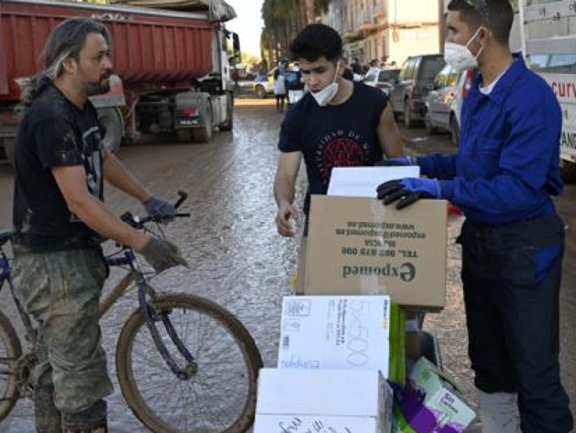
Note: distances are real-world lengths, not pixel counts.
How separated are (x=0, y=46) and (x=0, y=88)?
66cm

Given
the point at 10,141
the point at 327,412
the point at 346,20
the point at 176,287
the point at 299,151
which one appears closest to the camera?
the point at 327,412

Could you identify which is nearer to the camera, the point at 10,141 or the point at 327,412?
the point at 327,412

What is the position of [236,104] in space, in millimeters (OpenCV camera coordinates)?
(-2473, -5396, 39813)

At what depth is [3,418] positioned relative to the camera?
4086 mm

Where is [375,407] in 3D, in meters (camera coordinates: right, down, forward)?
(0.23, 0.50, 2.20)

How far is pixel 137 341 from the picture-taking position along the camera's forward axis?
12.7 feet

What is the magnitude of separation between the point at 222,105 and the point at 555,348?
18499mm

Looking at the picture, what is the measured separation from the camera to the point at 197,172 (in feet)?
44.4

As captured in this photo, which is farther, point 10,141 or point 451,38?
point 10,141

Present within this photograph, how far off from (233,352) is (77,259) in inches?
33.2

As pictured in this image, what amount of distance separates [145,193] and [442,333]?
7.83 feet

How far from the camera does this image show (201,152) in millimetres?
16750

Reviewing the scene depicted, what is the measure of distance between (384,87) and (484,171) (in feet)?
64.6

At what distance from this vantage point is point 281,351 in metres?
2.47

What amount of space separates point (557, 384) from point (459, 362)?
1876mm

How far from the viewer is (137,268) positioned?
12.2ft

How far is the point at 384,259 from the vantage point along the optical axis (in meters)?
2.69

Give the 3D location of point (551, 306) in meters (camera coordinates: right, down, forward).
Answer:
(0.93, 0.32, 2.91)

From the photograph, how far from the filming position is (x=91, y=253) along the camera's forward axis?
341 centimetres

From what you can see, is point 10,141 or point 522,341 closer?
point 522,341

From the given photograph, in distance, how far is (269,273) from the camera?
698 centimetres

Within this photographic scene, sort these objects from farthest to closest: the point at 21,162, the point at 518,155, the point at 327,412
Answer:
1. the point at 21,162
2. the point at 518,155
3. the point at 327,412
